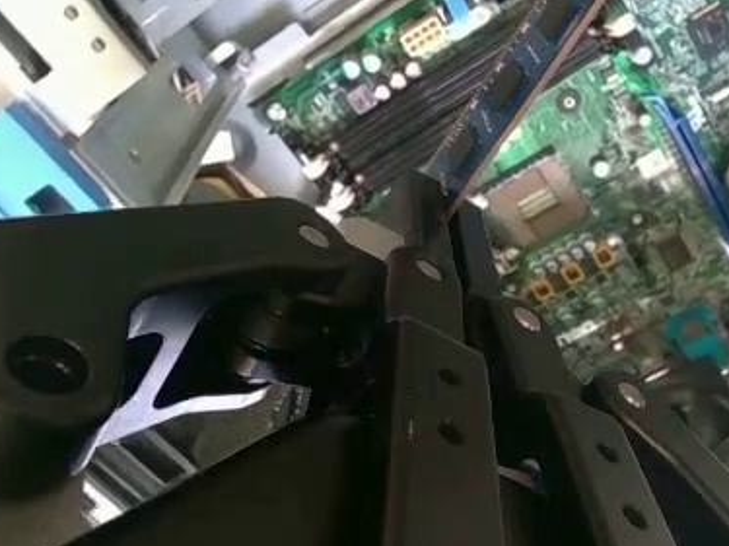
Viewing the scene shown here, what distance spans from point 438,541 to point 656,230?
35.7 centimetres

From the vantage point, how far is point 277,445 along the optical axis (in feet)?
0.261

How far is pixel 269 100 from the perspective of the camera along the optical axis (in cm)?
36.1

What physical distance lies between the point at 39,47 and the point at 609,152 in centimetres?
26.3

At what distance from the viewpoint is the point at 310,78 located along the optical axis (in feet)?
1.163

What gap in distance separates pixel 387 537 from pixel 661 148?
34.3 centimetres

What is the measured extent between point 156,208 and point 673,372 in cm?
33.6

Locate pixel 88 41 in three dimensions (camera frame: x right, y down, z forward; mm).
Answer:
(-73, -61, 205)

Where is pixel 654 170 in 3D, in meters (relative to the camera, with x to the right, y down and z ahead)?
(0.144, -0.051, 0.372)

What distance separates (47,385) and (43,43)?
0.534 feet

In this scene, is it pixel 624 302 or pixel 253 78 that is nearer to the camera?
pixel 253 78

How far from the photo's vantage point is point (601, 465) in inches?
3.37

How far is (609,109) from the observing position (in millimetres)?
358

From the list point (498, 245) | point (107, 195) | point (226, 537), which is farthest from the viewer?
point (498, 245)

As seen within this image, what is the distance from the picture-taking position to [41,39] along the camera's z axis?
0.205m

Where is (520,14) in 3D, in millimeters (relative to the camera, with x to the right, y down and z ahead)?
(69, -115, 334)

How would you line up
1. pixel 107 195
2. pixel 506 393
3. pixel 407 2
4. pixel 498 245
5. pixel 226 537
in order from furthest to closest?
pixel 498 245
pixel 407 2
pixel 107 195
pixel 506 393
pixel 226 537

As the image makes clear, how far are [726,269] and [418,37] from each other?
0.209 metres

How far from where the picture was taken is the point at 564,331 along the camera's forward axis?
0.423 metres

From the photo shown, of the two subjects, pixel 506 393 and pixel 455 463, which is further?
pixel 506 393

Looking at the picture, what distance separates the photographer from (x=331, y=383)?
4.35 inches

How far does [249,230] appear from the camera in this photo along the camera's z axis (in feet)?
0.342

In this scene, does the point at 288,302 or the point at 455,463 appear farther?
the point at 288,302
